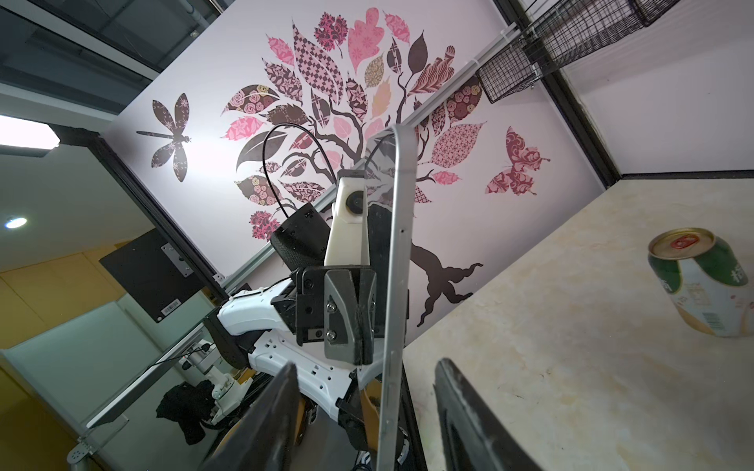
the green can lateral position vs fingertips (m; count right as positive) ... 0.36
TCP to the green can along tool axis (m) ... 0.21
